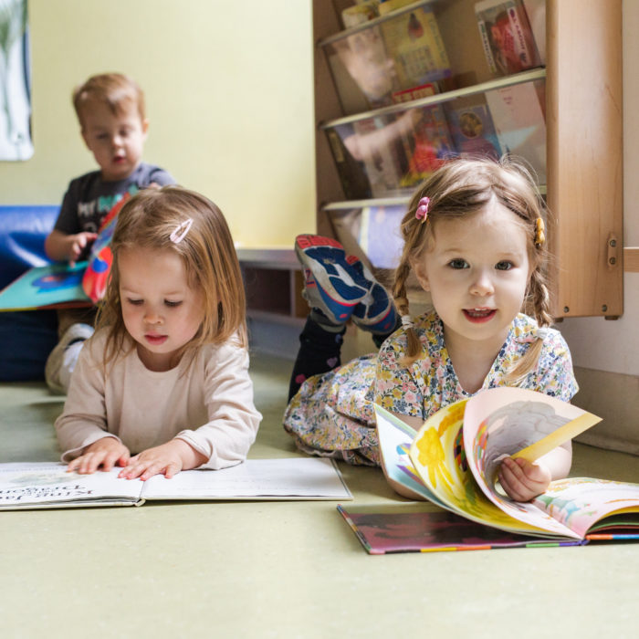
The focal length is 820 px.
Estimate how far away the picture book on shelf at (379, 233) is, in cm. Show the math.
Edges: (383, 206), (383, 269)
Physical span ≈ 17.4 cm
Span in the image = 269 − 206 = 63 px
Distance = focal length × physical span ÷ span in the image = 820 × 17.4 ÷ 63 = 226.5 cm
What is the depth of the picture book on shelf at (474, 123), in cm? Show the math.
Edges: (475, 95), (495, 159)
Physical span ≈ 15.0 cm
Span in the image = √((495 − 475)² + (159 − 95)²) = 67 px
Distance = focal length × physical span ÷ span in the image = 820 × 15.0 ÷ 67 = 183.6 cm
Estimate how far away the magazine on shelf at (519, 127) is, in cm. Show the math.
Edges: (532, 82), (540, 185)
Physical span ≈ 20.9 cm
Span in the image = √((540 − 532)² + (185 − 82)²) = 103 px
Distance = focal length × physical span ÷ span in the image = 820 × 20.9 ÷ 103 = 166.4 cm
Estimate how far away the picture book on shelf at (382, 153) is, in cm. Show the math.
Edges: (378, 116), (378, 196)
Physical span ≈ 22.2 cm
Span in the image = 196 − 116 = 80 px
Distance = focal length × physical span ÷ span in the image = 820 × 22.2 ÷ 80 = 227.6 cm
